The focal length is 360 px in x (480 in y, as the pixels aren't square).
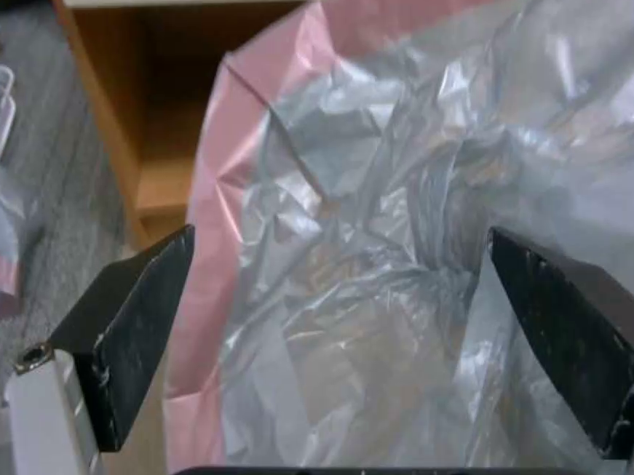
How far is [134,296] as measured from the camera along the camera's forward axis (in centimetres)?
9.0

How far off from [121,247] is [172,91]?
8.60 inches

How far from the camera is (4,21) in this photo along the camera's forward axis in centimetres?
79.6

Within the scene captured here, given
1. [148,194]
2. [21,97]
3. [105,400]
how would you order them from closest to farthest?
[105,400], [148,194], [21,97]

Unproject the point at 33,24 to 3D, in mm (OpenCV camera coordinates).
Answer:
(-654, -369, 800)

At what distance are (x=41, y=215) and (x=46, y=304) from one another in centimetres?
10.1

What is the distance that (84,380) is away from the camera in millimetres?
75

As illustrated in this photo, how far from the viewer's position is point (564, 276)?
88 mm

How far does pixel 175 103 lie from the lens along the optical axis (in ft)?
1.928

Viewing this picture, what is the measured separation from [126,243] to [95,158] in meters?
0.167

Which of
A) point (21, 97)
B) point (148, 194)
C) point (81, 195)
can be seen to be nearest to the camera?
point (148, 194)

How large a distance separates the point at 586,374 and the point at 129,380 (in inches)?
4.14

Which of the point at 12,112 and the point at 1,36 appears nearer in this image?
the point at 12,112

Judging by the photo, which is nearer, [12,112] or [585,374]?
[585,374]

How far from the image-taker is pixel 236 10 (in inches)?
25.01

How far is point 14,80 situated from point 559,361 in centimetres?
93.6

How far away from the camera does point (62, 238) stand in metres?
0.522

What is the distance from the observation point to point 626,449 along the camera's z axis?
0.075m

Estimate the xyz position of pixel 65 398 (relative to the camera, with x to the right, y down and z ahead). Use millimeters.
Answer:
(-48, 23, 67)

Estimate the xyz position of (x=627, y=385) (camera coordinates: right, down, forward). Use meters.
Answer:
(0.059, 0.021, 0.071)

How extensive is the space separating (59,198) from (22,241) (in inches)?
5.51

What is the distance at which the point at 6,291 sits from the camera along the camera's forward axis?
40.8cm

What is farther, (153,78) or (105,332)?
(153,78)
